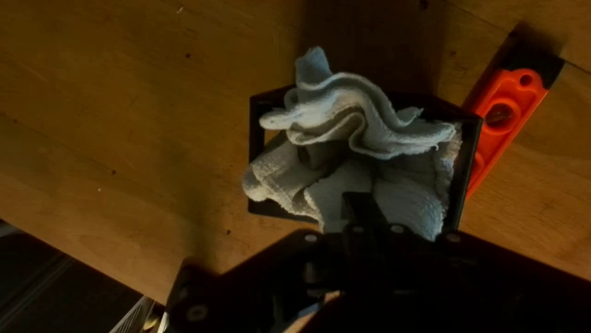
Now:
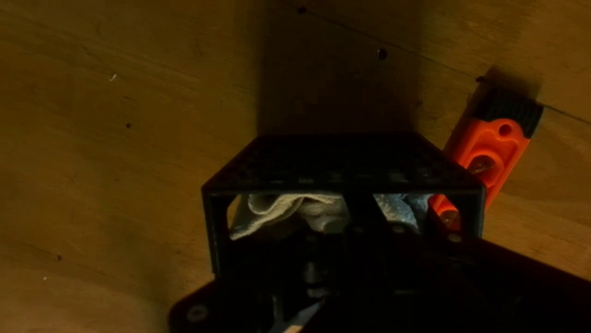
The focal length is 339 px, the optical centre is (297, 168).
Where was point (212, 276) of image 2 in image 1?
[246, 203]
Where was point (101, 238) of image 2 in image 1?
[152, 157]
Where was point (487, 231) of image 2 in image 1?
[500, 181]
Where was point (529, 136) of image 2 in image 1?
[548, 87]
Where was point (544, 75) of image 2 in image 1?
[573, 34]
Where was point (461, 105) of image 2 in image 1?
[491, 58]
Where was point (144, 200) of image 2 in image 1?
[193, 125]
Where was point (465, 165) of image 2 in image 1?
[484, 112]
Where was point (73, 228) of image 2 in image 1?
[129, 146]
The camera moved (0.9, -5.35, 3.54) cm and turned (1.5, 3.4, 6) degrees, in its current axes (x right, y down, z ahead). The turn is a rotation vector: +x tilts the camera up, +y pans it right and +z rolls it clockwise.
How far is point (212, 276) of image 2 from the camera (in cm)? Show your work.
In image 1: (246, 203)
Lens distortion: small
With the camera's turn undone = (246, 203) rotated by (-1.5, -3.4, -6) degrees = (230, 219)
Parallax in y = 219 − 276 = -57 px
Pixels from centre = 219 − 168 = 51 px
Depth = (focal length × move down − pixels from centre × move ahead) / parallax = (339 × (-5.35) − 51 × 3.54) / (-57) = (-1813.65 − 180.54) / (-57) = -1994.19 / (-57) = 35.0 cm
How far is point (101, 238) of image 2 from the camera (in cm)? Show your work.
In image 1: (152, 157)
Lens distortion: small
With the camera's turn undone = (152, 157) rotated by (-1.5, -3.4, -6) degrees = (128, 182)
Parallax in y = 182 − 238 = -56 px
Pixels from centre = 182 − 168 = 14 px
Depth = (focal length × move down − pixels from centre × move ahead) / parallax = (339 × (-5.35) − 14 × 3.54) / (-56) = (-1813.65 − 49.56) / (-56) = -1863.21 / (-56) = 33.3 cm
